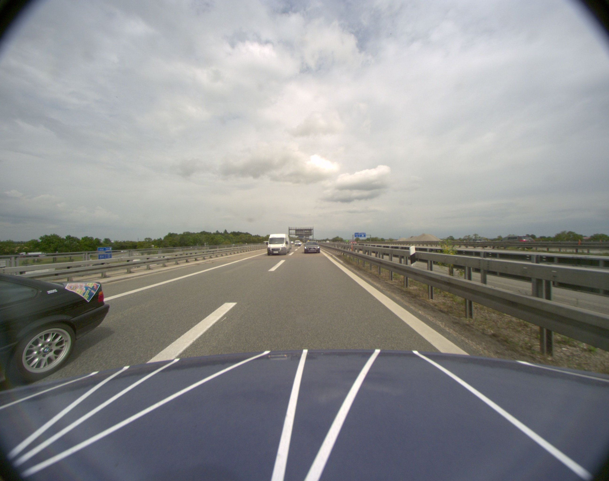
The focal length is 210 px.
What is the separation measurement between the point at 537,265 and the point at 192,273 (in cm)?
1352

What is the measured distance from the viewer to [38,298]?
284cm

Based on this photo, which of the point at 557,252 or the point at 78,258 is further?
the point at 557,252

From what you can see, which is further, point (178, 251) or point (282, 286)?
point (178, 251)

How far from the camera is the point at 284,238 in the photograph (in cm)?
2516

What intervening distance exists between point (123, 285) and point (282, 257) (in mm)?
13377

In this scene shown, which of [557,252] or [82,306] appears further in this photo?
[557,252]

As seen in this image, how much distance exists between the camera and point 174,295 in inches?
271

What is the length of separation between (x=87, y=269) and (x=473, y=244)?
117ft

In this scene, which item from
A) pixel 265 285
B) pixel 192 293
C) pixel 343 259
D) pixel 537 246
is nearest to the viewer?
pixel 192 293

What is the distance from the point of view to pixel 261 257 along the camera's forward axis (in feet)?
71.3

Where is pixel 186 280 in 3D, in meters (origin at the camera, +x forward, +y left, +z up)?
(9.61, 5.35, -1.68)

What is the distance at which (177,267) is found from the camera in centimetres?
1387

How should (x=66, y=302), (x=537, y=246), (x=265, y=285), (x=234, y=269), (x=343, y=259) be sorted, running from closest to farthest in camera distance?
(x=66, y=302) → (x=265, y=285) → (x=234, y=269) → (x=343, y=259) → (x=537, y=246)

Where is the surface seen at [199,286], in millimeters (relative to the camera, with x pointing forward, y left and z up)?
(8279, 4112, -1685)

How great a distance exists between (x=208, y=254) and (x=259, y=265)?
6.46 meters

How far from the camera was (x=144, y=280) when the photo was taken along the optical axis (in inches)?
392

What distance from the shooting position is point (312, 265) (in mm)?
12893

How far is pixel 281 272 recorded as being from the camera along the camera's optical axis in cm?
1143

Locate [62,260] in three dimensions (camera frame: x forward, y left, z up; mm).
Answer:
(8794, 9985, -703)

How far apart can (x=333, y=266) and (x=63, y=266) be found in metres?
11.3

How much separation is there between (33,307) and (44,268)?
24.9ft

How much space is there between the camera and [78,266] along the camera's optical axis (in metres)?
8.41
